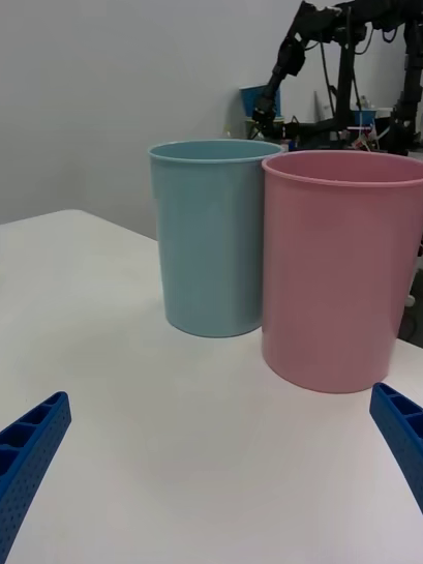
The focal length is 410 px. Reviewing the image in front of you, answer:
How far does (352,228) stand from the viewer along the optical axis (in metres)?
0.338

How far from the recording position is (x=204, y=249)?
1.518 feet

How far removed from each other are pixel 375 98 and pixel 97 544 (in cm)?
334.6

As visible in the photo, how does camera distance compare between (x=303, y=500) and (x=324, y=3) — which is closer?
(x=303, y=500)

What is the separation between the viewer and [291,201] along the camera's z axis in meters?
0.356

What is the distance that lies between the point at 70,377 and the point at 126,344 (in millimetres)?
80

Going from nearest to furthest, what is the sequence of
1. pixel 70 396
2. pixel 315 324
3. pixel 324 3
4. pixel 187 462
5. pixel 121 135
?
pixel 187 462 < pixel 315 324 < pixel 70 396 < pixel 121 135 < pixel 324 3

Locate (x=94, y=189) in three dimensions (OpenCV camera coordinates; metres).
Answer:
(-0.480, -0.379, 1.679)

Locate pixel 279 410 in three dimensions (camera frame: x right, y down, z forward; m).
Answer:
(0.068, 0.127, 0.401)

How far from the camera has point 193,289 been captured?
0.493 m

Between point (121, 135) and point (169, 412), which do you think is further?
point (121, 135)

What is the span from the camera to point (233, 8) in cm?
184.4

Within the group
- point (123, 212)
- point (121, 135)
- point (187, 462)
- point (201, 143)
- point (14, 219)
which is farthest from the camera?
point (123, 212)

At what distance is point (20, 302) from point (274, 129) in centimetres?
89.2

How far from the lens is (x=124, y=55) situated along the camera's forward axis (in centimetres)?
157.7

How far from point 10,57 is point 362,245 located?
144.2 cm

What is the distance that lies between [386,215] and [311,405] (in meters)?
0.199

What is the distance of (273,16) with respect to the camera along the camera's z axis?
2022 millimetres

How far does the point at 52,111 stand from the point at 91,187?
0.317m

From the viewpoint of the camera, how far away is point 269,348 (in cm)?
45.6

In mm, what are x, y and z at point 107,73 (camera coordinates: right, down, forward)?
(-399, -796, 1553)

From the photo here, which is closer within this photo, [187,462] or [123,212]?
[187,462]

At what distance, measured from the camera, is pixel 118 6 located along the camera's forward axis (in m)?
1.503
